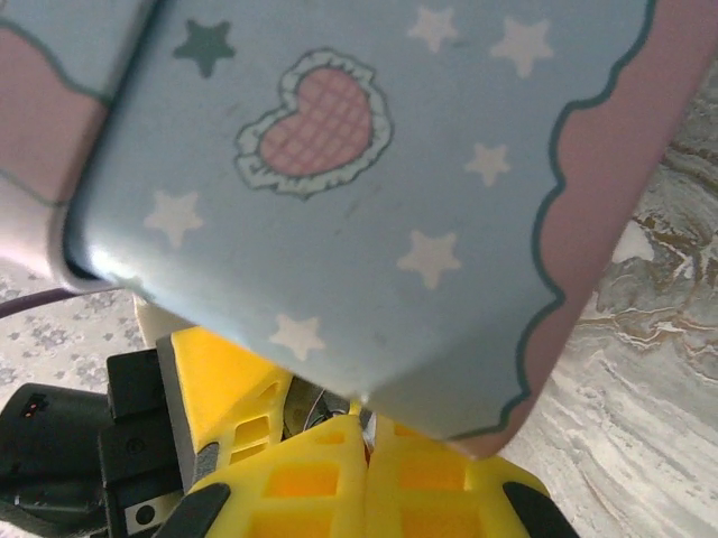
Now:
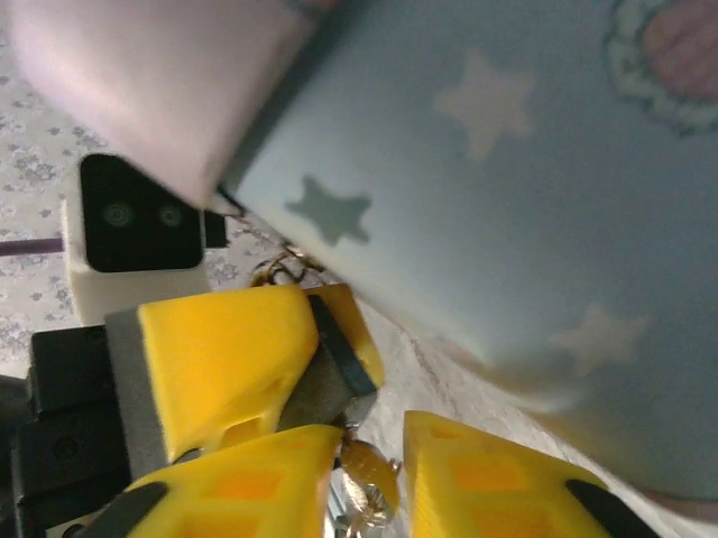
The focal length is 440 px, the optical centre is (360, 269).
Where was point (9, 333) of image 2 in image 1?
[87, 370]
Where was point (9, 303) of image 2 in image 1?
[86, 343]
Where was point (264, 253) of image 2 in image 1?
hidden
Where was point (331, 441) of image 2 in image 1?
moved
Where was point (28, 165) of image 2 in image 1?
hidden
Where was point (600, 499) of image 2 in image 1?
on the gripper
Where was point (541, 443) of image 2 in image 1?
[560, 459]
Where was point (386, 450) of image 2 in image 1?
hidden
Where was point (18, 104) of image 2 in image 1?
hidden
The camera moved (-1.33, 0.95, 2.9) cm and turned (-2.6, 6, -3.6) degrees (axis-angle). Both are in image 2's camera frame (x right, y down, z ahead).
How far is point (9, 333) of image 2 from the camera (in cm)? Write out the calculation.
Same point in image 1: (87, 370)
Lens distortion: small
Without the rotation = (87, 370) rotated by (2.6, -6, 3.6) degrees = (16, 336)
Parallax in x = 16 − 9 = 7 px, too small to triangulate
Estimated depth ≈ 59.2 cm
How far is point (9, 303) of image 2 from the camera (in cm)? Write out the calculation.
Same point in image 1: (86, 343)
Lens distortion: small
Without the rotation = (86, 343) rotated by (2.6, -6, 3.6) degrees = (15, 307)
Parallax in x = 15 − 9 = 6 px, too small to triangulate
Estimated depth ≈ 59.2 cm
